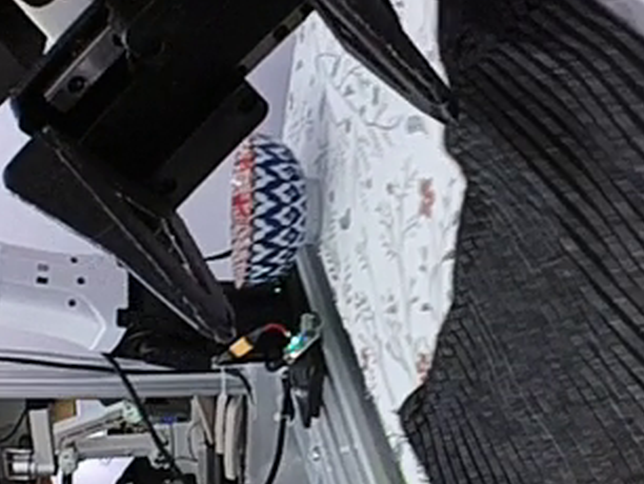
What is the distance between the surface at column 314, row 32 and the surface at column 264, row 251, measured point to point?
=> 18.8 cm
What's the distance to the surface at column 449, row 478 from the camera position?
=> 24.8 cm
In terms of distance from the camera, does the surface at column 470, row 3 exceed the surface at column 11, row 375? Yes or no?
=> no
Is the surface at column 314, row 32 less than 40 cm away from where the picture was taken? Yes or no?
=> no
